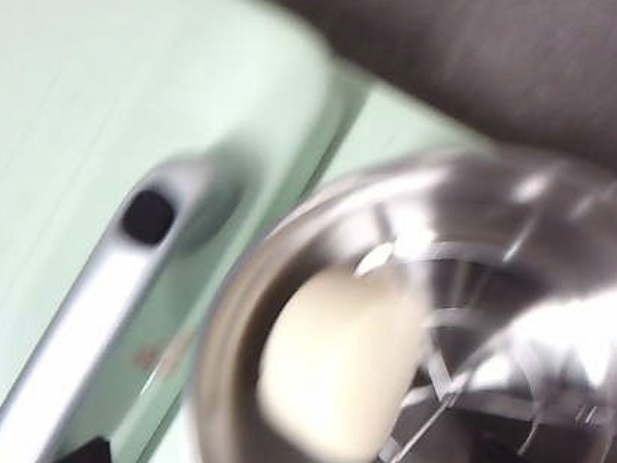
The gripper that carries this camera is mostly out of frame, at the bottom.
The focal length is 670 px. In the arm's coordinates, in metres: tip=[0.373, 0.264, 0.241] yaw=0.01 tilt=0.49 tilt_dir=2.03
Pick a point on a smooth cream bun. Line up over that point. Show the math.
Smooth cream bun: pixel (339, 366)
Where the gripper would land: (351, 412)
Offset right in the picture ≈ -0.004 m
Offset up in the picture ≈ 0.014 m
Picture right, in the arm's axes = (cos(yaw), sin(yaw)) = (cos(0.01), sin(0.01)) = (1.000, 0.010)
Picture up, in the arm's axes = (-sin(yaw), cos(yaw)) = (-0.010, 1.000)
Move = offset right × picture right + offset up × picture up = -0.004 × (1.000, 0.010) + 0.014 × (-0.010, 1.000) = (-0.004, 0.014) m
Goal = tip + move = (0.373, 0.264) + (-0.004, 0.014) = (0.369, 0.278) m
Length of the move = √((-0.004)² + 0.014²) = 0.015 m
Lined up before moving (within 0.02 m)? 0.015 < 0.02, so yes
